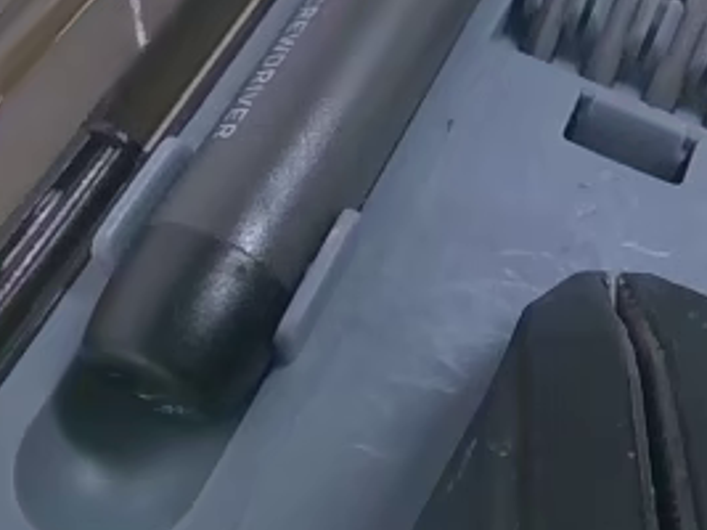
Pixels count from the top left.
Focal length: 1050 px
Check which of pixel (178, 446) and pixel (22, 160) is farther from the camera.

pixel (22, 160)

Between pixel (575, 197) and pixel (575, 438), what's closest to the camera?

pixel (575, 438)

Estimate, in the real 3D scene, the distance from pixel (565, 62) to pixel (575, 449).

2.6 inches

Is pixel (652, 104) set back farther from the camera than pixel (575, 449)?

yes

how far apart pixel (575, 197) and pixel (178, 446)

1.9 inches

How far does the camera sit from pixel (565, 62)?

4.7 inches

